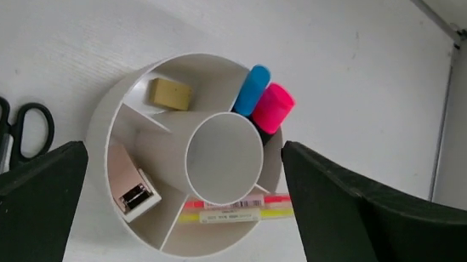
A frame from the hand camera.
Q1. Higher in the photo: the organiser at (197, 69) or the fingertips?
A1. The organiser at (197, 69)

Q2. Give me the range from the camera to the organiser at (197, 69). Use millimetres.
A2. 274 mm

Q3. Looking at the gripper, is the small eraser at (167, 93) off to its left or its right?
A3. Left

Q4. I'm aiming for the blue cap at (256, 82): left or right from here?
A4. Right

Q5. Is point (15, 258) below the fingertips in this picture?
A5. Yes

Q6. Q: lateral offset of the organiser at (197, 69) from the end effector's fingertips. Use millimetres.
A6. Right 7 mm

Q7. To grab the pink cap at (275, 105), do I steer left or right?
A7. Right

